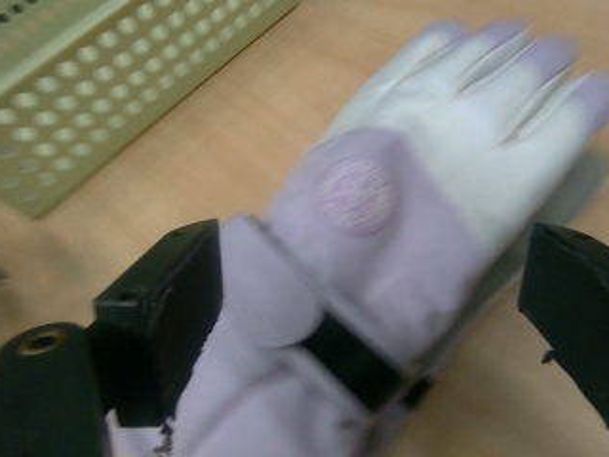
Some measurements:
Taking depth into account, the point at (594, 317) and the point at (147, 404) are 3.1in apart.
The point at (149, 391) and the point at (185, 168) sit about 9.3in from each other.
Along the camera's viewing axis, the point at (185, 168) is 11.3in out.
